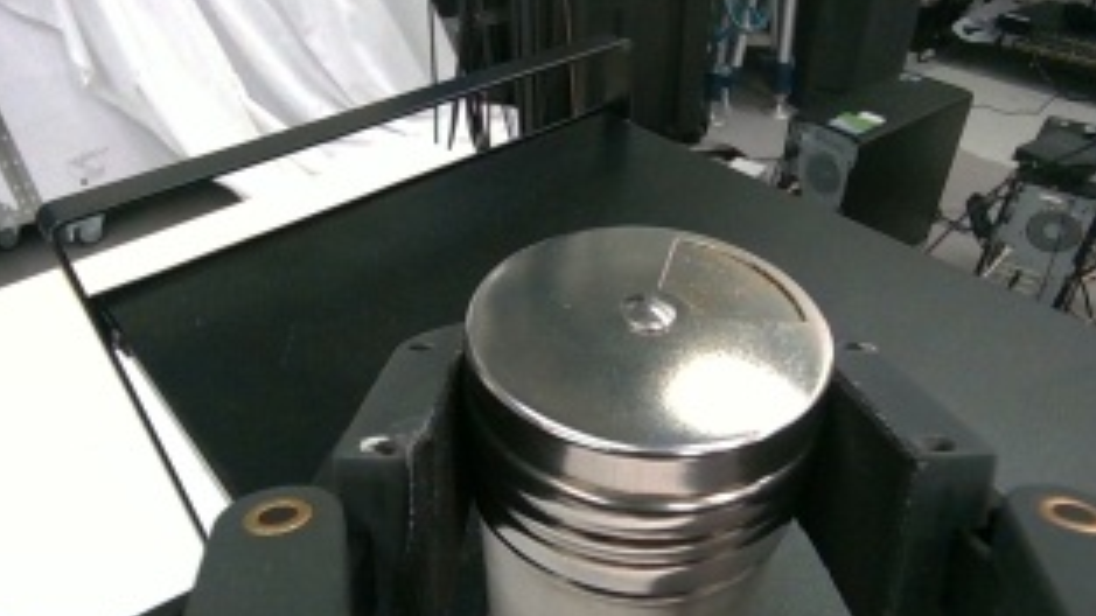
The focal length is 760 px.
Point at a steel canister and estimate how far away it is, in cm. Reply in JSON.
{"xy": [649, 344], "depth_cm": 7.7}
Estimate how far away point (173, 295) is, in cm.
22.3
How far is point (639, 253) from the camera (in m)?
0.090
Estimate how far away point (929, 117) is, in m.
1.496
